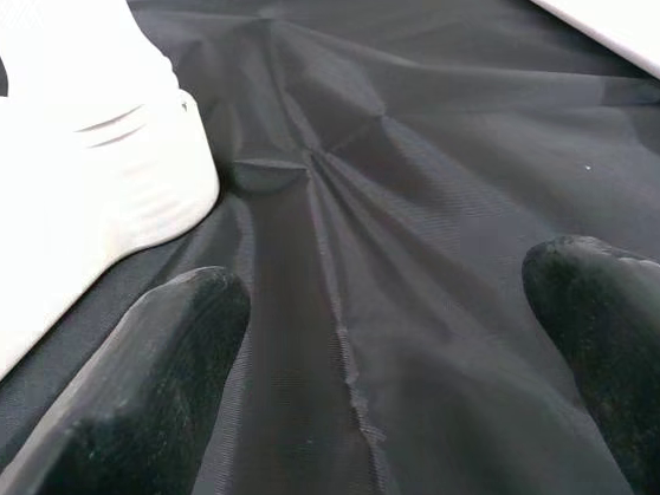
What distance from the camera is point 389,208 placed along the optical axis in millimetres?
187

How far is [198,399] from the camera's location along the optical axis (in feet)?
0.24

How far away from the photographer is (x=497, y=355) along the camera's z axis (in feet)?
0.44

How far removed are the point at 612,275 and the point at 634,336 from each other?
0.42 inches

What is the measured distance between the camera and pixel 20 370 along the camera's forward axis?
16.0cm

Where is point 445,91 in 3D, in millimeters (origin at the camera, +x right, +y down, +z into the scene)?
(57, -78, 235)

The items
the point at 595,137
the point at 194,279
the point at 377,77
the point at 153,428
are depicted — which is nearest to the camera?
the point at 153,428

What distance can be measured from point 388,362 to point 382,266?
0.04m

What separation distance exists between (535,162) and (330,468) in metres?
0.13

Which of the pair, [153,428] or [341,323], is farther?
[341,323]

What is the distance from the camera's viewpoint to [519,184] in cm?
17.8

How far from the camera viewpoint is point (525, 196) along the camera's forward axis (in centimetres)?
17.4

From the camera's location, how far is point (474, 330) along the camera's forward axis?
0.14 m

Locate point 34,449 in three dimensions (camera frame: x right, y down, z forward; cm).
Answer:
(-3.3, 2.2, 5.5)

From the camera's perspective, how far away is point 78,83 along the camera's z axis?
157mm

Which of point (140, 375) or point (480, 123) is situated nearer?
point (140, 375)

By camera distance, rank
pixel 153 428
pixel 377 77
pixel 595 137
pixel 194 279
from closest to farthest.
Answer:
1. pixel 153 428
2. pixel 194 279
3. pixel 595 137
4. pixel 377 77

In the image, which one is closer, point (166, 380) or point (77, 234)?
point (166, 380)

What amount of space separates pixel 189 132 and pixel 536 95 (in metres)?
0.16

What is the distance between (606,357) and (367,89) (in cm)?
20.6

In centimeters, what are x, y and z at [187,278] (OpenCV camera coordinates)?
(-2.6, 0.5, 8.8)

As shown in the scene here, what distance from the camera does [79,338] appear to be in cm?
16.7

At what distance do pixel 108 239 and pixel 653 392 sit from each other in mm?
179
